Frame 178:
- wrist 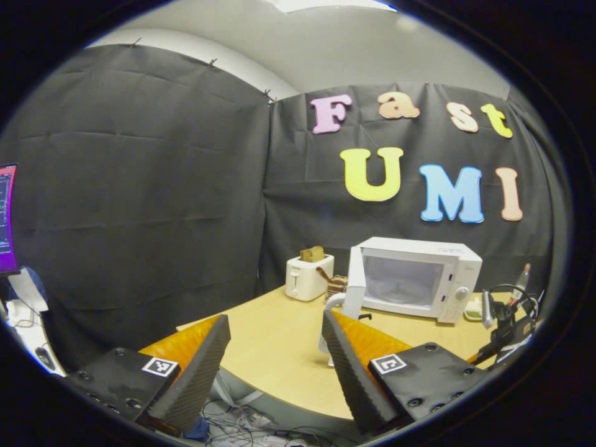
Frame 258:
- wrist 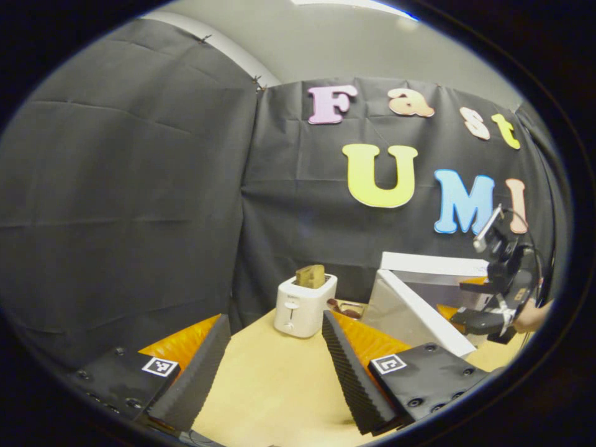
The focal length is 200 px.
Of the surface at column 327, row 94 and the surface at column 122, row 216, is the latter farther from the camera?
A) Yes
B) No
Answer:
B
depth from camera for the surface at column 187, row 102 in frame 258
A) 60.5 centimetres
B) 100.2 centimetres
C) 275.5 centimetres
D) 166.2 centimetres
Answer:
A
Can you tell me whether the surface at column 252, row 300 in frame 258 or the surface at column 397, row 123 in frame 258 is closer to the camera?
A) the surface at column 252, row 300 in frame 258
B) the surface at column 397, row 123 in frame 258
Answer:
B
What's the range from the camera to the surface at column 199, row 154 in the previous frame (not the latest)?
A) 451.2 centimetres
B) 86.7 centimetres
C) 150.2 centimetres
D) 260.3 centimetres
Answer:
B
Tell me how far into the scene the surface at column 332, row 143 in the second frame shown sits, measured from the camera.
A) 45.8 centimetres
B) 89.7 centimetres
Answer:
B
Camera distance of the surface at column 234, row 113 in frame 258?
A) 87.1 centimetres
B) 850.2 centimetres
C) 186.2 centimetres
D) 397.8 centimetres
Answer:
A
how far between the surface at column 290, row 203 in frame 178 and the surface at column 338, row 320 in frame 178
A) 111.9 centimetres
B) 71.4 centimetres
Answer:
A
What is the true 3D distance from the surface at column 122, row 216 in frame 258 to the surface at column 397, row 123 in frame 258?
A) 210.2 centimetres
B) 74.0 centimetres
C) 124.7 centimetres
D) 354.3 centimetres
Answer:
C
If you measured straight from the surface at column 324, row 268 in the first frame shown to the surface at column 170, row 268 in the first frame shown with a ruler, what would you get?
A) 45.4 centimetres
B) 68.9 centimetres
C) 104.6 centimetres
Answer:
B
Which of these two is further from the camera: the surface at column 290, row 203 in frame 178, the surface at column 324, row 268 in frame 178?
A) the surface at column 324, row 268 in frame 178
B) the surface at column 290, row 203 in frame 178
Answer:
B
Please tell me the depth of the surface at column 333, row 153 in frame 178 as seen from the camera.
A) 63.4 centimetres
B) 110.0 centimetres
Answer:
B
